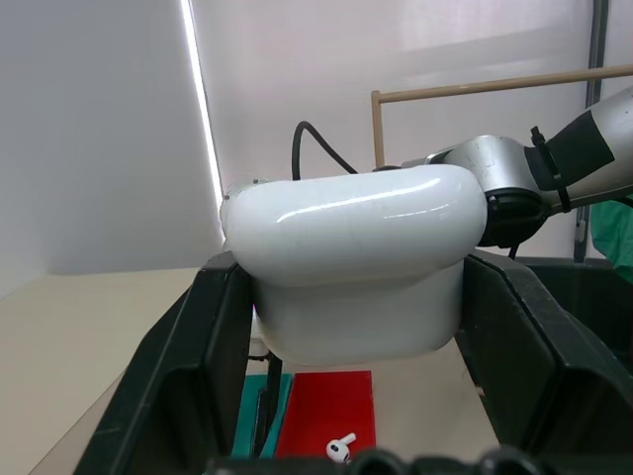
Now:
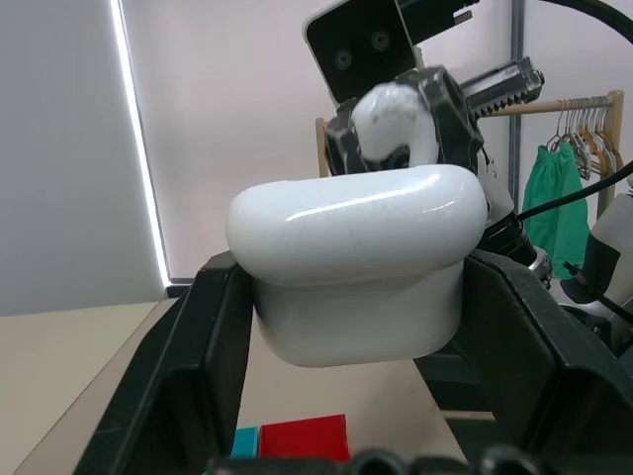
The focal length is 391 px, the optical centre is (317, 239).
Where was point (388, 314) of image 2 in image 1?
moved
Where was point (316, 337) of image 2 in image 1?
moved
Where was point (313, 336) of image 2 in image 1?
moved
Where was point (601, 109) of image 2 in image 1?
out of view
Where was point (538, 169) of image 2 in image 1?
hidden
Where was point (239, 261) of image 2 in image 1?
on the gripper
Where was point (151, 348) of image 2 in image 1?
on the gripper
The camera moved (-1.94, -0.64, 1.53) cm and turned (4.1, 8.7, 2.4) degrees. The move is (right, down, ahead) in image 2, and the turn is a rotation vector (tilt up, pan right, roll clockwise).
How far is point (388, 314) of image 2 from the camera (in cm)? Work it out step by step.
Match in image 1: it moved, so can't triangulate
Estimated depth: about 8.7 cm
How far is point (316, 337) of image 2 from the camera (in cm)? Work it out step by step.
Match in image 1: it moved, so can't triangulate
Estimated depth: about 9.0 cm
